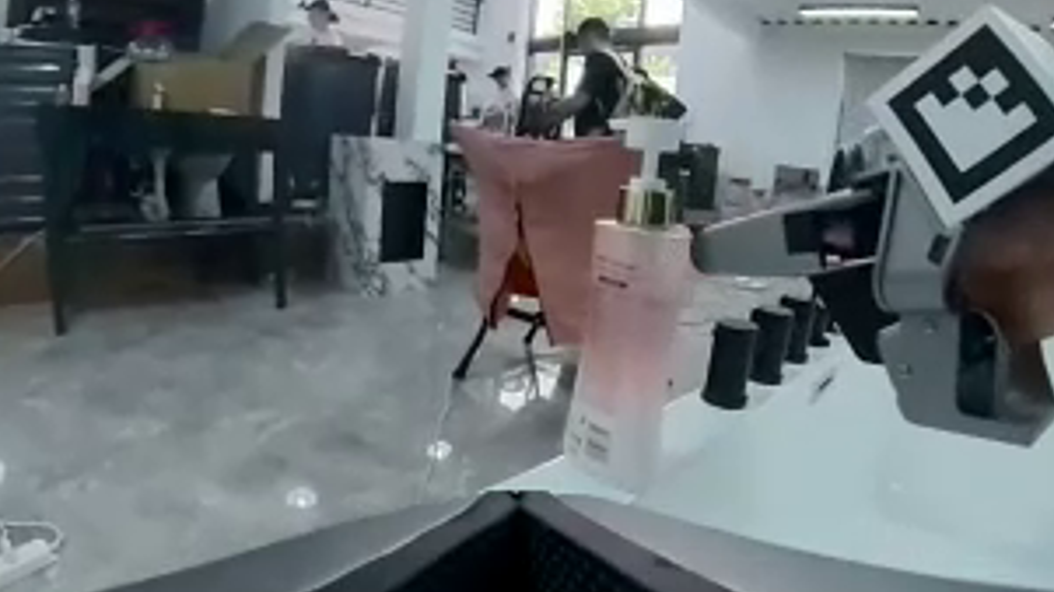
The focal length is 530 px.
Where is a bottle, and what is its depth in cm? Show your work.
Position in the image: (642, 253)
Endpoints: (593, 297), (679, 310)
Span in pixels = sqrt((679 - 593)^2 + (310 - 297)^2) = 87 px
Physical span ≈ 6.0 cm
Depth = focal length * physical span / span in pixels = 530 * 6.0 / 87 = 36.6 cm
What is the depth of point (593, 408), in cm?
37.9
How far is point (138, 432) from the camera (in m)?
1.216
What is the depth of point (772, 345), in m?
0.564
